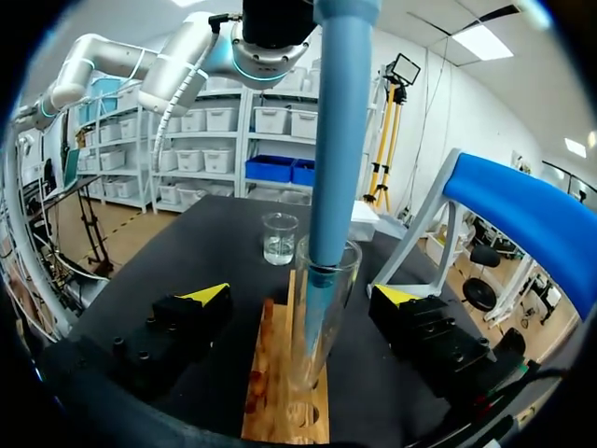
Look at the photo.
For pixel 238,310 versus pixel 402,168, closer to the camera is pixel 238,310.
For pixel 452,185 versus pixel 260,229, closer to the camera is pixel 452,185.
For pixel 450,172 versus pixel 231,169, closer to the camera is pixel 450,172.
